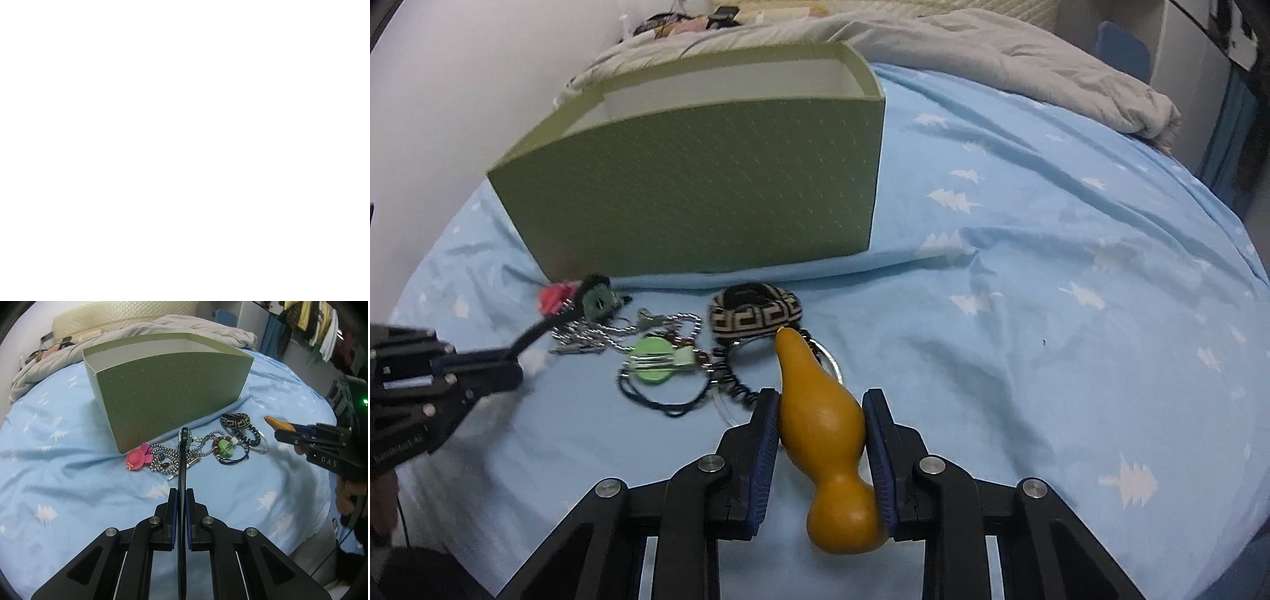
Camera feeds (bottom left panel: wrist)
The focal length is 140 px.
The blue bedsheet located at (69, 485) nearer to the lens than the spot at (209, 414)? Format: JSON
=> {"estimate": true}
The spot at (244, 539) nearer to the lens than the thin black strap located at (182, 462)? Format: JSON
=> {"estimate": true}
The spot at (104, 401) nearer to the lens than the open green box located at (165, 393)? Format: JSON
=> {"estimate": true}
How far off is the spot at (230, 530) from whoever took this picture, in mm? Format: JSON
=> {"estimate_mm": 70}
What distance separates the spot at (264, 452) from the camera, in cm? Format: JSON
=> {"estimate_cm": 20.0}
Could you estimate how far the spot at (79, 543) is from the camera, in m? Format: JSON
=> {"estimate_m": 0.101}
